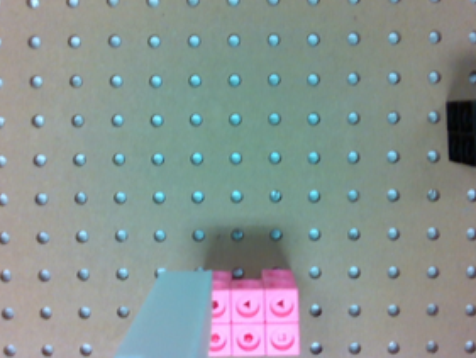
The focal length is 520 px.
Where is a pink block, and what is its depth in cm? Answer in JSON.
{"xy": [283, 343], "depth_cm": 30.3}
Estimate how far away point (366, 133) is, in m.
0.333
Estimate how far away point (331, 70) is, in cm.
33.1
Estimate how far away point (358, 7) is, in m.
0.329
